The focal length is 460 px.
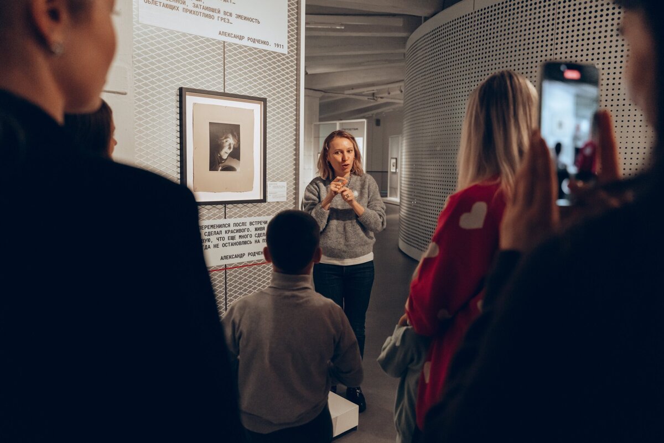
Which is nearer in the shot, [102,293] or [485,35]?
[102,293]

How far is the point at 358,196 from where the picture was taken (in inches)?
131

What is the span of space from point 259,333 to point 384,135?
22.4 meters

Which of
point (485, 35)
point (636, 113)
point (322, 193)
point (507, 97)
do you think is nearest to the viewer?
point (507, 97)

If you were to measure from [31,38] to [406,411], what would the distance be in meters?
1.46

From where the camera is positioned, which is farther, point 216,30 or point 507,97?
point 216,30

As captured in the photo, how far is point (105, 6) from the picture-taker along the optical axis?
0.61 meters

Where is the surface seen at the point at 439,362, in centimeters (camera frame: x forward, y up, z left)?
(141, -44, -33)

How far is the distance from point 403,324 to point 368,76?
1342 centimetres

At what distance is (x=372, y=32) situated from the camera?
387 inches

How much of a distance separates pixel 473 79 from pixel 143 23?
5179 millimetres

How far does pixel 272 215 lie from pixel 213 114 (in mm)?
751

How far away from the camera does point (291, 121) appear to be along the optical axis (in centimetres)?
308

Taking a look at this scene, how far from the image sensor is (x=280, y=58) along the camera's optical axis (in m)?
2.96

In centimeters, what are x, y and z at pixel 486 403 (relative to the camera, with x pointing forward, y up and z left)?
(46, -18, -16)

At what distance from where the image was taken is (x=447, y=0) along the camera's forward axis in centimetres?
829

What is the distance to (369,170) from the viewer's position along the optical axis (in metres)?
24.3

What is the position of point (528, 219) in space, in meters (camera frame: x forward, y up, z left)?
(0.59, 0.00, -0.25)

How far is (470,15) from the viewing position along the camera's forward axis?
21.4ft

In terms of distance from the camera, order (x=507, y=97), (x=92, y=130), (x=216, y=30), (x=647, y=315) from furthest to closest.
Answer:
(x=216, y=30)
(x=92, y=130)
(x=507, y=97)
(x=647, y=315)

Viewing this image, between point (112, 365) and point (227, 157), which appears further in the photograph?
point (227, 157)

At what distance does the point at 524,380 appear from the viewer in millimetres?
433

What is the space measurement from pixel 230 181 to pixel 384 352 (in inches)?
63.2
